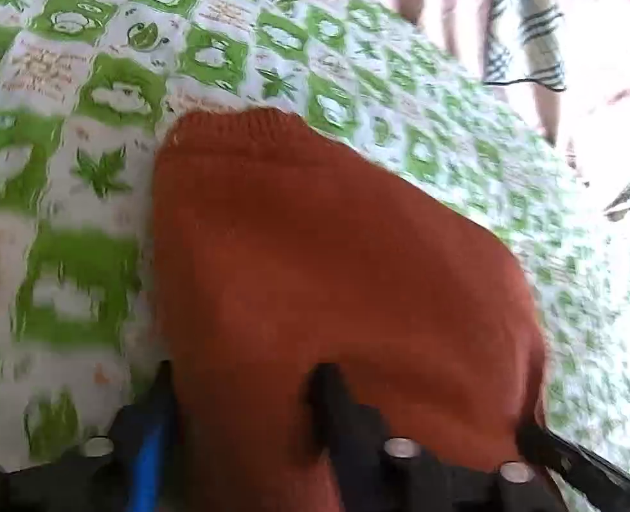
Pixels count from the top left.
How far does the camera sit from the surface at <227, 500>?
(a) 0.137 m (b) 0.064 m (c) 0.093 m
(c) 0.093 m
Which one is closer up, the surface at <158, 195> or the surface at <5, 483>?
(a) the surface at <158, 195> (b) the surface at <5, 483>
(b) the surface at <5, 483>
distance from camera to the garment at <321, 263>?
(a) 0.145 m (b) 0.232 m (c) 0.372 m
(a) 0.145 m
